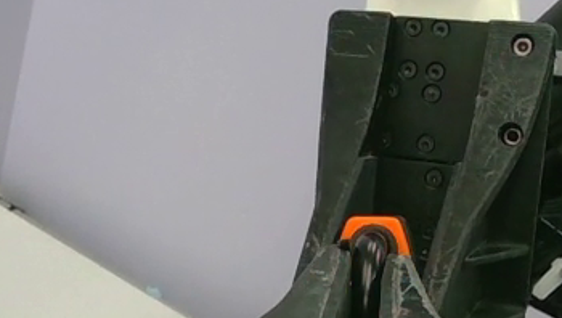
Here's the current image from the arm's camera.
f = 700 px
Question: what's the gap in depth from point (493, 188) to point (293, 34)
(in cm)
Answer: 63.7 centimeters

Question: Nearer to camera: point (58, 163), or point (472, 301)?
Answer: point (472, 301)

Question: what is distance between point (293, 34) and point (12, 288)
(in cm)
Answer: 44.3 centimeters

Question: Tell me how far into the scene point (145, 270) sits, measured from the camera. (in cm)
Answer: 101.8 centimeters

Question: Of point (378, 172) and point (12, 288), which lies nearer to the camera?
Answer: point (378, 172)

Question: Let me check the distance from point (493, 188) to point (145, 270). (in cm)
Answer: 88.2 centimeters

